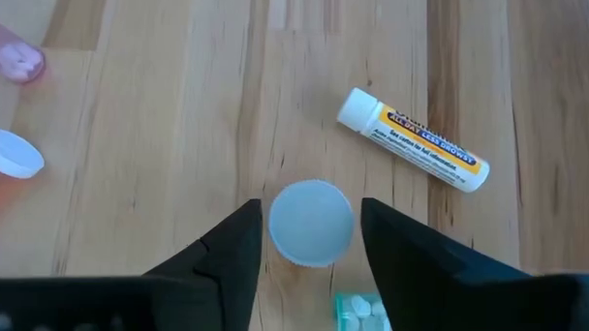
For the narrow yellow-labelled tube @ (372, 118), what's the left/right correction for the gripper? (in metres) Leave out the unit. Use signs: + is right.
+0.029
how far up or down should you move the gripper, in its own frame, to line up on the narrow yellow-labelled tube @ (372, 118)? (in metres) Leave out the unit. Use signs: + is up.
+0.021
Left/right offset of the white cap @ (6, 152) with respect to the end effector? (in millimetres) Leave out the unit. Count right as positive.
-138
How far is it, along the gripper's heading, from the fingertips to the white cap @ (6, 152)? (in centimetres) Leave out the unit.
3.6
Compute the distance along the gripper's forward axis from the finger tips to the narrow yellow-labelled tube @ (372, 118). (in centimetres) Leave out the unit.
4.6
